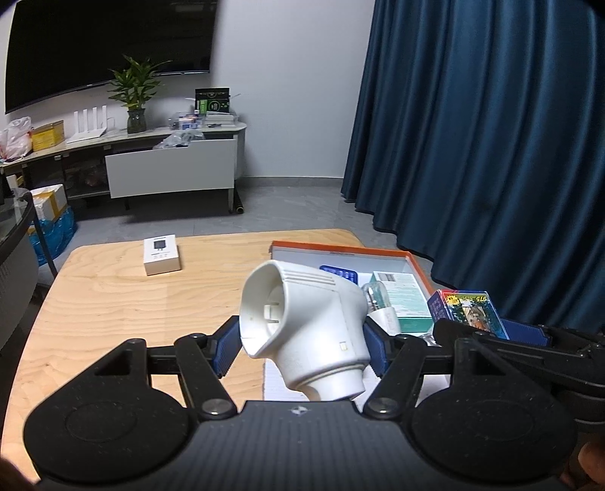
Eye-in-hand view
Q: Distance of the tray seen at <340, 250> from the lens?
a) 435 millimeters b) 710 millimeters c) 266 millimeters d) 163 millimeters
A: a
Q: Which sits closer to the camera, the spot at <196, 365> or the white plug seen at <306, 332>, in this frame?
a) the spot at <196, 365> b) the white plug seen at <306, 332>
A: a
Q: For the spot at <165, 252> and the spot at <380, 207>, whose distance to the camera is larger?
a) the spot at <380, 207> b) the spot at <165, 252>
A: a
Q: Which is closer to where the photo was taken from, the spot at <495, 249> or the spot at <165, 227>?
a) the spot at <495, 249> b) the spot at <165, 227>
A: a
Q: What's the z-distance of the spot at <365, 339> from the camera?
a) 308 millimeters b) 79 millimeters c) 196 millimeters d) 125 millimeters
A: d
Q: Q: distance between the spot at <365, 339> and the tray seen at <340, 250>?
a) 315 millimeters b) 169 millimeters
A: a
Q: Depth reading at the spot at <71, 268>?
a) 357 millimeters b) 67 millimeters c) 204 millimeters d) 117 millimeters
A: a
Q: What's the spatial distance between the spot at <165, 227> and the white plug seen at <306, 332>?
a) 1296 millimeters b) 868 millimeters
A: a
